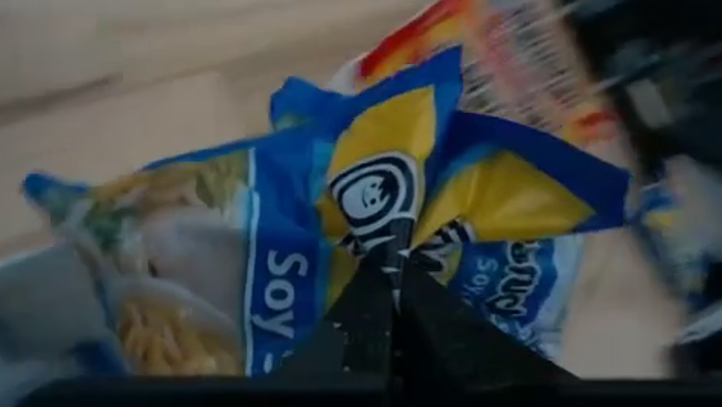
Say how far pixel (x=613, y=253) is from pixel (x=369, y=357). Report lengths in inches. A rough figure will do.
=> About 22 in, straight-line.
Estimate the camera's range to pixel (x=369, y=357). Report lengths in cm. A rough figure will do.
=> Roughly 6 cm.
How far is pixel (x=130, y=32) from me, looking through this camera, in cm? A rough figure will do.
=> Approximately 25 cm.
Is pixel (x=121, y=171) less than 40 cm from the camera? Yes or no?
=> yes
